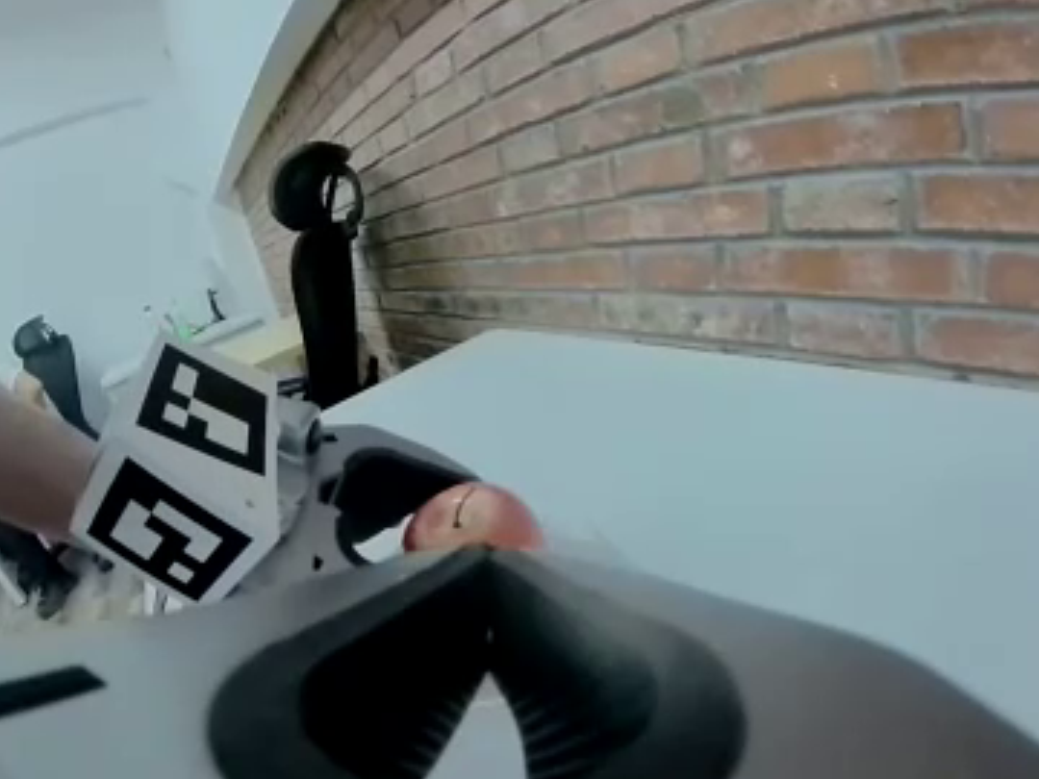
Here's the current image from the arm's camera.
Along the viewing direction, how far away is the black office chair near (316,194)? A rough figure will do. 75 centimeters
